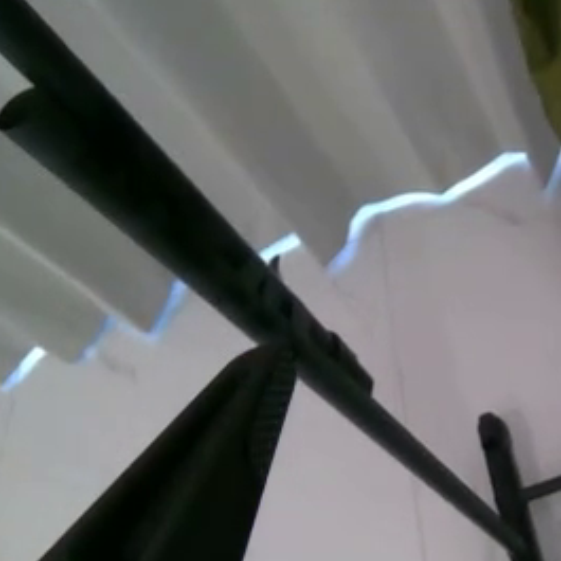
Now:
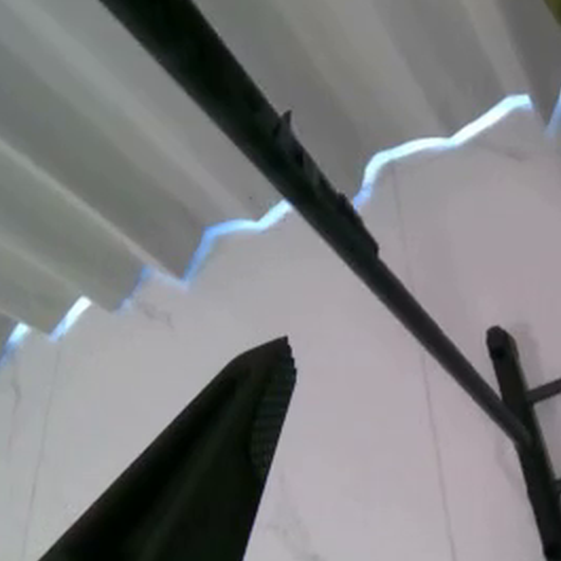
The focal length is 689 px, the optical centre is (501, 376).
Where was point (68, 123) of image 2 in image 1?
[27, 171]
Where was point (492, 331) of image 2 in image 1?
[484, 417]
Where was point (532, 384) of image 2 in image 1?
[527, 481]
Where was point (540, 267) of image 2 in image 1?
[537, 347]
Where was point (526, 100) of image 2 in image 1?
[522, 158]
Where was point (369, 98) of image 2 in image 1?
[357, 152]
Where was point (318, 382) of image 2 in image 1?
[294, 459]
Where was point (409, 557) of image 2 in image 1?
out of view
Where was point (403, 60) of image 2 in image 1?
[395, 116]
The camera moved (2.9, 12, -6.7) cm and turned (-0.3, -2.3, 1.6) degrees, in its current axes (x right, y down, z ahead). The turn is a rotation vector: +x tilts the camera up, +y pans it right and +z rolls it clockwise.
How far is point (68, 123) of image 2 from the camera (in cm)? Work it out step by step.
In image 1: (27, 171)
Lens distortion: too large to triangulate
Estimated depth ≈ 112.0 cm
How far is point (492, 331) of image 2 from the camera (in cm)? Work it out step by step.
In image 1: (484, 417)
Lens distortion: small
Without the rotation = (484, 417) rotated by (0.3, 2.3, -1.6) degrees = (513, 413)
Parallax in y = 413 − 331 = 82 px
Pixels from centre = 413 − 376 = 37 px
Depth = (focal length × move down − pixels from centre × move ahead) / parallax = (689 × 12 − 37 × (-6.7)) / 82 = (8268 − (-247.9)) / 82 = 8515.9 / 82 = 103.9 cm
